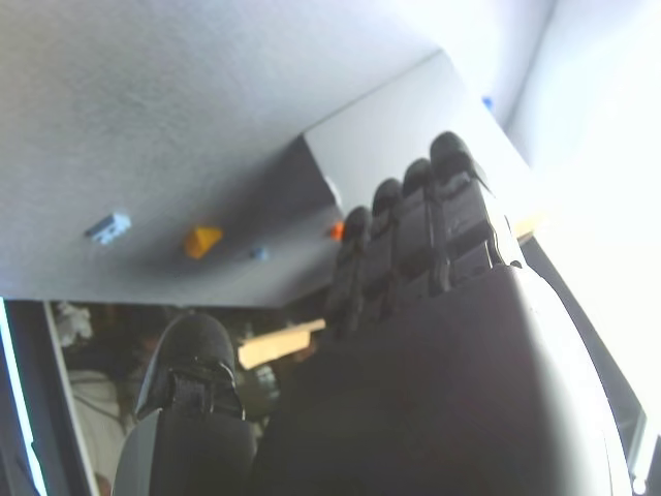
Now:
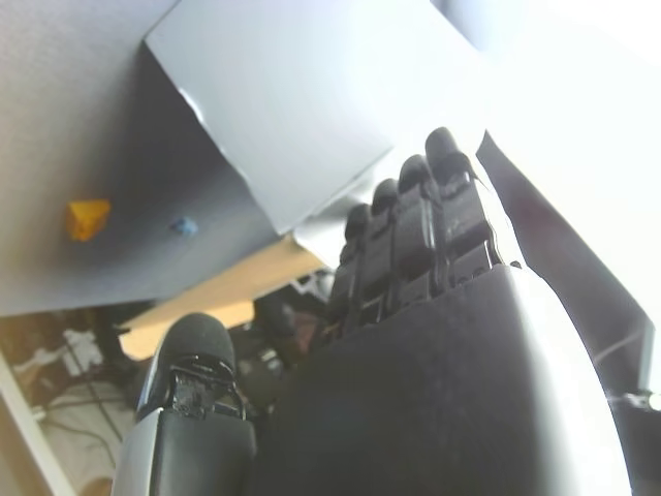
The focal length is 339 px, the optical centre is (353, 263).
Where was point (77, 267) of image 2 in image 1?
[172, 274]
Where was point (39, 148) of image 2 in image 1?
[200, 191]
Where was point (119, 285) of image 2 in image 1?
[191, 291]
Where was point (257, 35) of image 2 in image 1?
[391, 154]
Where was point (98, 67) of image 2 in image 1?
[265, 147]
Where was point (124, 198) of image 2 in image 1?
[232, 229]
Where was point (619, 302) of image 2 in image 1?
[622, 389]
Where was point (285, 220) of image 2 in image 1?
hidden
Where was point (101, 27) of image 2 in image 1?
[280, 125]
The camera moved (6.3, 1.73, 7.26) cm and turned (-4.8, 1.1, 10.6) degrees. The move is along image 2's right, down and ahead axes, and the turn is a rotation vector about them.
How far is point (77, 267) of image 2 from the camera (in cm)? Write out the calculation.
Same point in image 1: (172, 274)
Lens distortion: small
Corrected for the turn = (172, 274) rotated by (4.8, -1.1, -10.6) degrees = (167, 280)
Shift in x = 167 - 77 = 90 px
Pixels from centre = 167 - 353 = -186 px
Depth = (focal length * move right - pixels from centre * move ahead) / shift = (339 * 6.3 - (-186) * 7.26) / 90 = (2135.7 - (-1350.36)) / 90 = 3486.06 / 90 = 38.7 cm
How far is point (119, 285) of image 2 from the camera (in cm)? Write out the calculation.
Same point in image 1: (191, 291)
Lens distortion: small
Corrected for the turn = (191, 291) rotated by (4.8, -1.1, -10.6) degrees = (189, 293)
Shift in x = 189 - 119 = 70 px
Pixels from centre = 189 - 353 = -164 px
Depth = (focal length * move right - pixels from centre * move ahead) / shift = (339 * 6.3 - (-164) * 7.26) / 70 = (2135.7 - (-1190.64)) / 70 = 3326.34 / 70 = 47.5 cm
